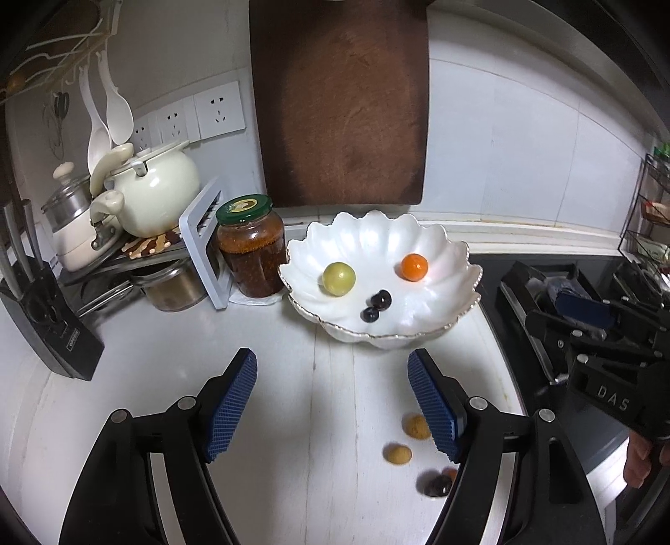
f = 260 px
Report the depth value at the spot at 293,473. Maybe 20.6 centimeters.
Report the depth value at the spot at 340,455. Maybe 21.9 centimeters.
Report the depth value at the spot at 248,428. Maybe 24.4 centimeters.
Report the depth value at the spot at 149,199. Maybe 27.6 centimeters.
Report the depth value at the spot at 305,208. Maybe 46.1 centimeters.
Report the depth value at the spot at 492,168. Maybe 38.9 centimeters.
